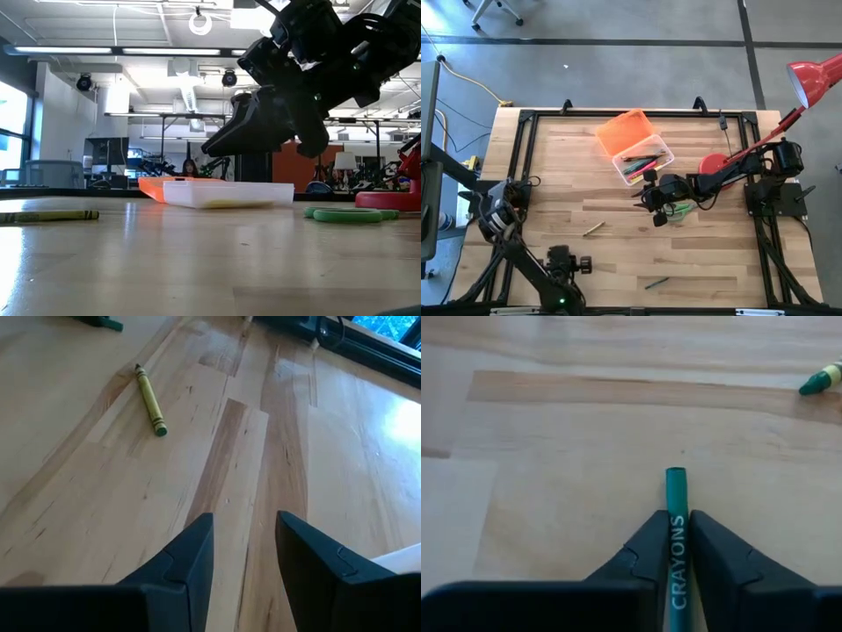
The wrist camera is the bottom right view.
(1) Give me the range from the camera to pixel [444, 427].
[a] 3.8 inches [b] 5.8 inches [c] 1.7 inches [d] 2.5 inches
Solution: a
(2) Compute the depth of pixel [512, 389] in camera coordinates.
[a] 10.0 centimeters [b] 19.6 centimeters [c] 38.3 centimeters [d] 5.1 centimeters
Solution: a
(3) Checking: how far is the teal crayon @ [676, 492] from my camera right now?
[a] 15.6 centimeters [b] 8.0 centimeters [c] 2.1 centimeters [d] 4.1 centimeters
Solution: b
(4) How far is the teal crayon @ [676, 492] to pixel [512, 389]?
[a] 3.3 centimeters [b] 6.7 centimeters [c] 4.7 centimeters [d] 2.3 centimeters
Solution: b
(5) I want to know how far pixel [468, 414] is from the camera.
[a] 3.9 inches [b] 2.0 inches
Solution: a
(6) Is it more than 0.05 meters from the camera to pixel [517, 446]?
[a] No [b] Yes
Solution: b
